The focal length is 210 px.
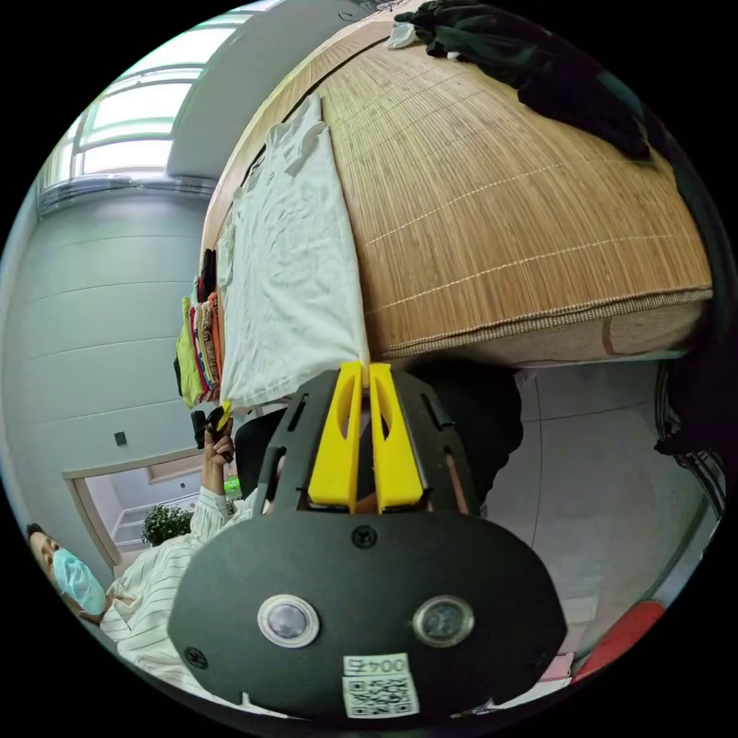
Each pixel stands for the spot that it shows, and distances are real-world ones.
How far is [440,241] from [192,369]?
0.994 metres

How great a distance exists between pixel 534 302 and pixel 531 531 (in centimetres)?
111.8

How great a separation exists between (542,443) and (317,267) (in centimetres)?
92.7

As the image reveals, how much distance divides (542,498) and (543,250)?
3.295 feet

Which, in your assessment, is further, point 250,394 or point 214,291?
point 214,291

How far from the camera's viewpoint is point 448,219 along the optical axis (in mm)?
148

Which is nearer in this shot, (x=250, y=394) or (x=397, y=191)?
(x=397, y=191)

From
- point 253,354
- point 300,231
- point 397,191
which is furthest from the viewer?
point 253,354

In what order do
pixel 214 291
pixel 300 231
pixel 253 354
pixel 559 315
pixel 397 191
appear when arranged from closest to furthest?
1. pixel 559 315
2. pixel 397 191
3. pixel 300 231
4. pixel 253 354
5. pixel 214 291

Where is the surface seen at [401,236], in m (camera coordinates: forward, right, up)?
(0.181, 0.029, 0.136)

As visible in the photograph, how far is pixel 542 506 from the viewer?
2.093 feet

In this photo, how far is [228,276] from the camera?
1.942 ft

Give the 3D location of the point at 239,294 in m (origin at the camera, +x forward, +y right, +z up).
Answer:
(0.511, -0.370, 0.230)

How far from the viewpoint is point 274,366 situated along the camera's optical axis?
1.194 ft

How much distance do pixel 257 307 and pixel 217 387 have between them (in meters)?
0.577

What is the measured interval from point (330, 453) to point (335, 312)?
205mm

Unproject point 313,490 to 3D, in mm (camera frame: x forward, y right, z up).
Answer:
(61, -18, -36)

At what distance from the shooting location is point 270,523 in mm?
46

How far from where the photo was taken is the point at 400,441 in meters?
0.076

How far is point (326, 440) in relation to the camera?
0.249 ft

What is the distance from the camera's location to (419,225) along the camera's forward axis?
0.548ft

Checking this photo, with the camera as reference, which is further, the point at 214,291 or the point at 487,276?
the point at 214,291

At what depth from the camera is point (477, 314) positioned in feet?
0.485
